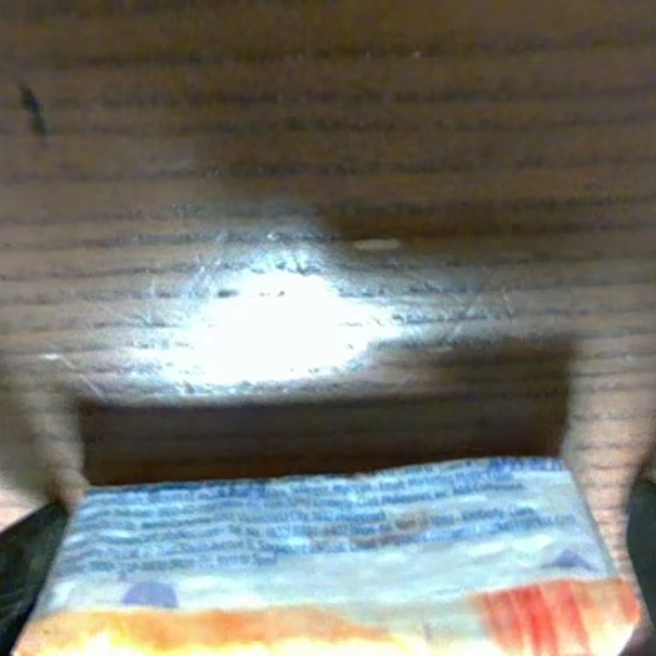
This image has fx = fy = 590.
For alignment with the packet at (429, 558), would you move the gripper left or right?
[A] left
[B] right
Answer: [B]
